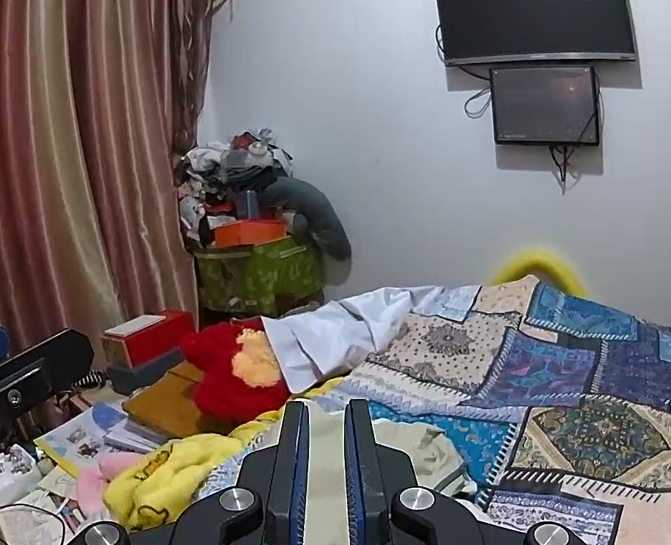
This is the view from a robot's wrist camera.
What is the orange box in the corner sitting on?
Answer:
A green patterned container or covered stand
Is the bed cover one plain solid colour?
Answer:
No, it has a patchwork of different patterns and colours.
What's the depth of the spot at (418, 89) in this frame in metres?
Answer:
1.72
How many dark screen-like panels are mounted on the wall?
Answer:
There are two dark panels on the wall.
Find the distance between the garment located at (323, 531) and the camera. Report lengths in metres.
Answer:
0.39
The garment located at (323, 531) is how far from the spot at (621, 437) in metres?
Answer:
0.42
How far away from the viewer does the spot at (614, 69) sit in metres?
Answer:
1.25
